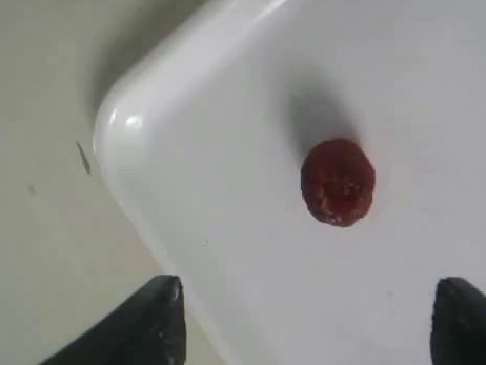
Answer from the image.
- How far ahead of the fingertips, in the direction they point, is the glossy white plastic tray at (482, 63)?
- Roughly 0.060m.
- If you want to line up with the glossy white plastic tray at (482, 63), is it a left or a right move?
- Right.
